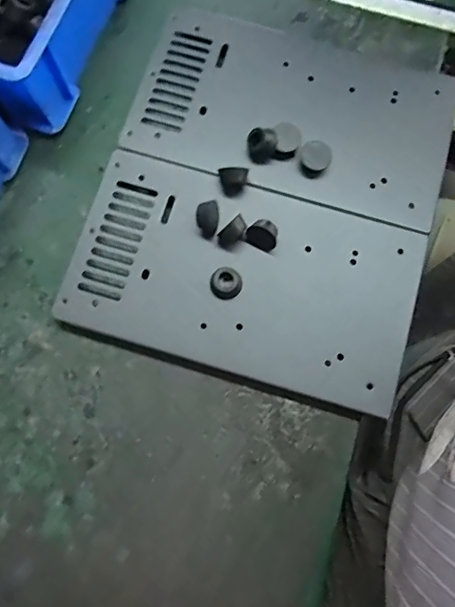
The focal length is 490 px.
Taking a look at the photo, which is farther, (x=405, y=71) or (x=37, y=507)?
(x=405, y=71)

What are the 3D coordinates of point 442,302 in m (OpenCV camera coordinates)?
(0.247, -0.002, 0.561)

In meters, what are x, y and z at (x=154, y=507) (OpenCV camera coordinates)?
(-0.053, 0.148, 0.371)

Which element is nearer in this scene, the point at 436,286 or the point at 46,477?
the point at 46,477

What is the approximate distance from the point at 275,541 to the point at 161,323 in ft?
0.589

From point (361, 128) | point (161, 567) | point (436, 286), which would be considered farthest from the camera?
point (436, 286)

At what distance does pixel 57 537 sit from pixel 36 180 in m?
0.281

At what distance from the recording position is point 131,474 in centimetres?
37.6

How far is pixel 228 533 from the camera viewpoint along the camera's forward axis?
367 mm

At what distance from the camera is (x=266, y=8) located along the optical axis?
17.35 inches

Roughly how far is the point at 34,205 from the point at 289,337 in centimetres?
23.9

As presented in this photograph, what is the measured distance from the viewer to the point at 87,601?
14.25 inches

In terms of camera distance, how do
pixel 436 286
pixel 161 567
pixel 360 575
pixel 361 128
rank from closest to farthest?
pixel 161 567 < pixel 361 128 < pixel 360 575 < pixel 436 286

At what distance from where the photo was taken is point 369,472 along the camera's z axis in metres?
0.462

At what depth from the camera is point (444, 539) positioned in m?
0.271

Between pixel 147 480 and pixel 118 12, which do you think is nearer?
pixel 147 480

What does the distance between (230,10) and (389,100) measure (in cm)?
16.4

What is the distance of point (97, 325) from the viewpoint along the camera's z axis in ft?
1.250

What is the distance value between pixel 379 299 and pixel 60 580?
0.311 meters

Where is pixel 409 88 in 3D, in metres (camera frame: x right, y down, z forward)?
(0.159, -0.188, 0.415)

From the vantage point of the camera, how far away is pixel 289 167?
0.398 meters

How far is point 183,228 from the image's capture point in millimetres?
395

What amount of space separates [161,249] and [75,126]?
14.3cm
